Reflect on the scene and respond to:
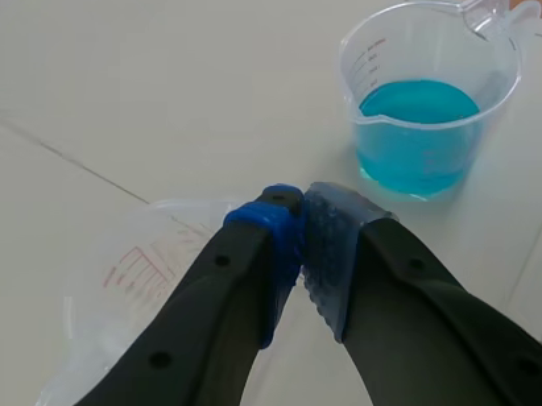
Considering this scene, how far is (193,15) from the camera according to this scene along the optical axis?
1.491 ft

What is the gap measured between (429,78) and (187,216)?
0.185m

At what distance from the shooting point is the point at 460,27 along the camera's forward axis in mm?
300

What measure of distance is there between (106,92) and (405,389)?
0.400 meters

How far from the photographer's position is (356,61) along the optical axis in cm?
30.8

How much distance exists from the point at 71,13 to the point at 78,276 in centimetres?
27.5

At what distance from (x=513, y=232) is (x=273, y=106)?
0.186m

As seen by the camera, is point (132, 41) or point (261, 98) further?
point (132, 41)

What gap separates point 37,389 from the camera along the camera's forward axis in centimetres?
30.8

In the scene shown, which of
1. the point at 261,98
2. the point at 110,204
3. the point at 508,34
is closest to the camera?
the point at 508,34

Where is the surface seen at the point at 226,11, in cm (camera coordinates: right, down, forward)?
(-4.0, -16.9, 45.1)

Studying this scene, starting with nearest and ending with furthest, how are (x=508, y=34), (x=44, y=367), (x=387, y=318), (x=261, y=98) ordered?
(x=387, y=318) < (x=508, y=34) < (x=44, y=367) < (x=261, y=98)

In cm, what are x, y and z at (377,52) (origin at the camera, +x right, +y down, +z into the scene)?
(6.6, -9.4, 32.0)

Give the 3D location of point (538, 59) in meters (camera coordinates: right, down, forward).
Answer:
(0.191, -0.103, 0.371)

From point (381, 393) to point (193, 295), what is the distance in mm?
36

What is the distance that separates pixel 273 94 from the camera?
0.395 metres

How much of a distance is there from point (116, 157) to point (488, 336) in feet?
1.178

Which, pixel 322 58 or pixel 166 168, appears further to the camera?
pixel 322 58

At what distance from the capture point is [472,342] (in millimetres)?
62

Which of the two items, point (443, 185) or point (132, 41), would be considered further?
point (132, 41)

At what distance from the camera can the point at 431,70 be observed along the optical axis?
0.336 m

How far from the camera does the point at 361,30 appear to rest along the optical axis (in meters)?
0.301

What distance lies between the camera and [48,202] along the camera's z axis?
377 millimetres
